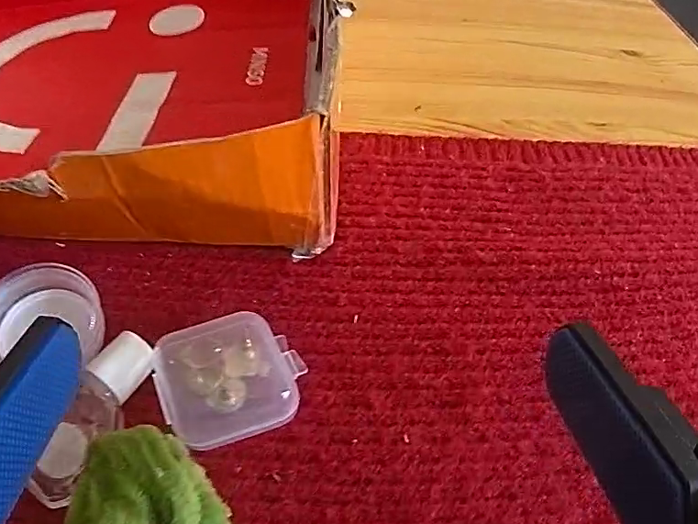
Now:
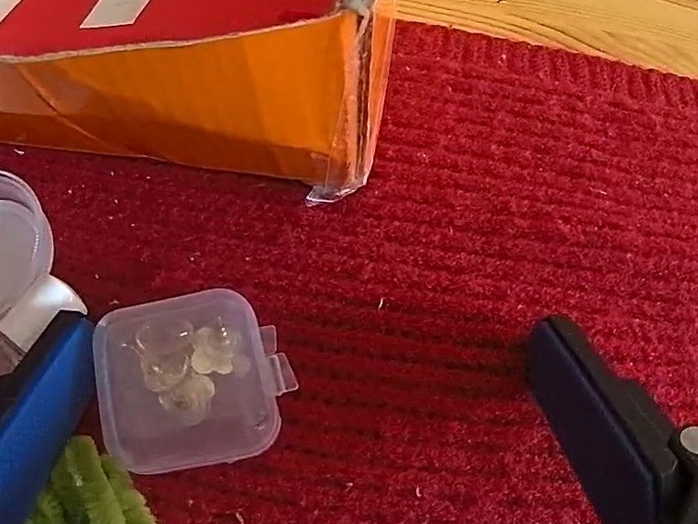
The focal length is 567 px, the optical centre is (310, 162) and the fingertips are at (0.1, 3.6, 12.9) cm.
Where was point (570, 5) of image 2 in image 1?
[472, 104]
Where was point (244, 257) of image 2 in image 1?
[251, 300]
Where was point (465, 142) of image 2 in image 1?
[400, 209]
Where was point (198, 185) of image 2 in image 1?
[210, 256]
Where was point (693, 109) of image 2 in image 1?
[576, 163]
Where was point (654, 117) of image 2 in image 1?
[543, 173]
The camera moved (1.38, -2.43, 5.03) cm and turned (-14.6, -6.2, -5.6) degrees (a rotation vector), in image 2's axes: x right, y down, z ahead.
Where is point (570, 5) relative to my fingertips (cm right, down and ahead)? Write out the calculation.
Same point in image 1: (472, 104)
Lens distortion: too large to triangulate
Depth ≈ 18.4 cm
Right of the camera ≈ 9.4 cm
Down from the camera ≈ -5.7 cm
Offset = (right, down, depth) − fingertips = (9.4, -5.7, 18.4) − (0.1, 3.6, 12.9) = (9.3, -9.3, 5.5) cm
Between the fingers? no
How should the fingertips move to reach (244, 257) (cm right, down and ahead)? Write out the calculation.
Same point in image 1: (251, 300)
Lens distortion: small
With the camera's turn undone = (251, 300) rotated by (14.6, 6.2, 5.6) degrees = (308, 149)
Disparity in y = 149 − 257 = -108 px
Pixels from centre = 149 − 162 = -13 px
Depth = (focal length × move down − pixels from centre × move ahead) / disparity = (567 × (-2.43) − (-13) × 5.03) / (-108) = (-1377.81 − (-65.39)) / (-108) = -1312.42 / (-108) = 12.2 cm
Right of the camera = (x − centre x) × depth / focal length = (244 − 310) × 12.2 / 567 = -1.4 cm
Down from the camera = (y − centre y) × depth / focal length = (257 − 162) × 12.2 / 567 = 2.0 cm
Offset = (right, down, depth) − fingertips = (-1.4, 2.0, 12.2) − (0.1, 3.6, 12.9) = (-1.5, -1.6, -0.7) cm
Between the fingers? maybe
